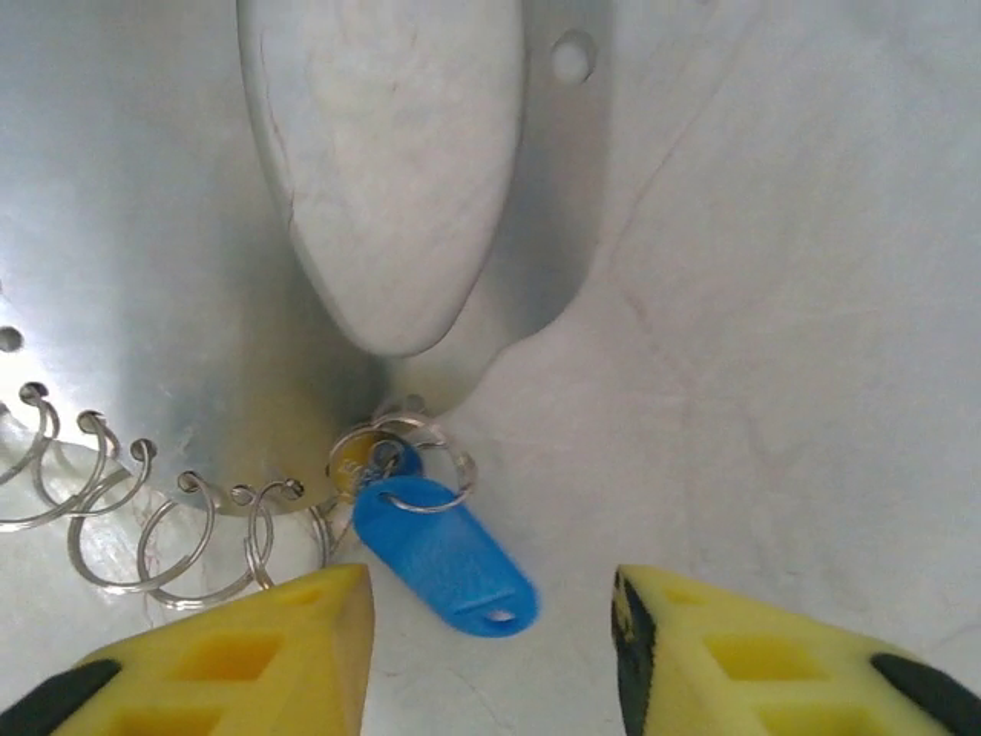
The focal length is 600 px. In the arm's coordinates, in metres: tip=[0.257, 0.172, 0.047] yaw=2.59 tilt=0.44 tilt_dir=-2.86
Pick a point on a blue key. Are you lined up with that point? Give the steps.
Blue key: pixel (446, 569)
Going straight down, the gripper lands at: (451, 531)
Error right in the image: about -0.001 m
Error up in the image: about -0.009 m
Image right, in the arm's axes = (cos(yaw), sin(yaw)) = (cos(2.59), sin(2.59)) = (-0.852, 0.524)
Image up, in the arm's axes = (-sin(yaw), cos(yaw)) = (-0.524, -0.852)
Move = error right * image right + error up * image up = -0.001 * (-0.852, 0.524) + (-0.009) * (-0.524, -0.852) = (0.006, 0.007) m
New position = tip + move = (0.257, 0.172) + (0.006, 0.007) = (0.263, 0.179) m
Length of the move = sqrt(0.006^2 + 0.007^2) = 0.009 m
Lined up (within 0.02 m)? 0.009 < 0.02, so yes
